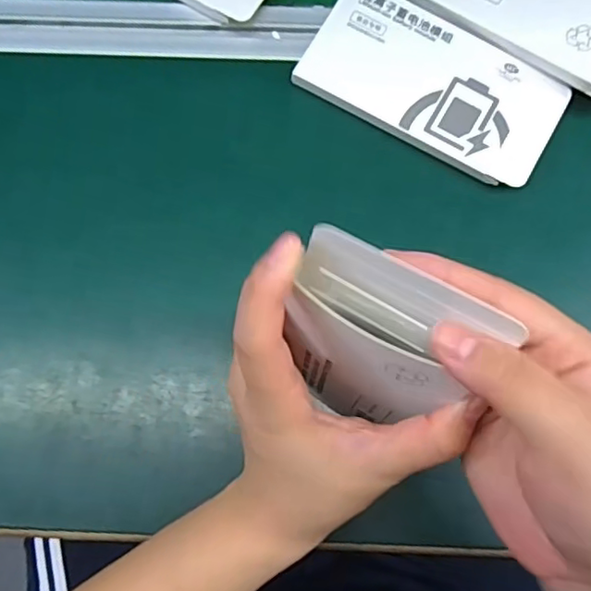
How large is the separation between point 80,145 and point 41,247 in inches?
2.67

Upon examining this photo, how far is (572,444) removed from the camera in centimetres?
18.3

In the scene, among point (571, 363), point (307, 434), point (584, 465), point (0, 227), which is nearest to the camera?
point (584, 465)

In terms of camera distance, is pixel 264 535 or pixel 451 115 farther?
pixel 451 115

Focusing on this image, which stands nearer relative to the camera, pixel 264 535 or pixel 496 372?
pixel 496 372

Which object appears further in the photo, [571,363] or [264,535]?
[264,535]

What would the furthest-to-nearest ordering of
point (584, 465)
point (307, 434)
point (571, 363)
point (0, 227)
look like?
point (0, 227)
point (307, 434)
point (571, 363)
point (584, 465)

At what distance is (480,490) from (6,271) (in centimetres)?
29.0

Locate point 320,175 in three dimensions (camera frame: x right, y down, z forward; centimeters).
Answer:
(1.5, -7.4, 36.4)

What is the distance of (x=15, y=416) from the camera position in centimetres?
33.4

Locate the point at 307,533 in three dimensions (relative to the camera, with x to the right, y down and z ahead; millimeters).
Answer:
(5, 108, 263)

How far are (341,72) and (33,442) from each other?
290mm

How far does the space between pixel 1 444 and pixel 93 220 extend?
0.466 feet

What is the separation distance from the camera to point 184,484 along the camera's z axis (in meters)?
0.327

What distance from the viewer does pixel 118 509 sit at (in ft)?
1.059

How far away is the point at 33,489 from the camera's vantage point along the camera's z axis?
0.324 meters

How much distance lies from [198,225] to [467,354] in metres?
0.206

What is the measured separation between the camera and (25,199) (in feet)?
1.176

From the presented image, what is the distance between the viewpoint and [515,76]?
374 mm

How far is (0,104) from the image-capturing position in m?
0.371

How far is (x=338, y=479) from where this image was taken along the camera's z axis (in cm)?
24.3

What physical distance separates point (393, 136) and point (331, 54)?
6.6 cm

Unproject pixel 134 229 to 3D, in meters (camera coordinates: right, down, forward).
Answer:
(-0.099, -0.040, 0.356)
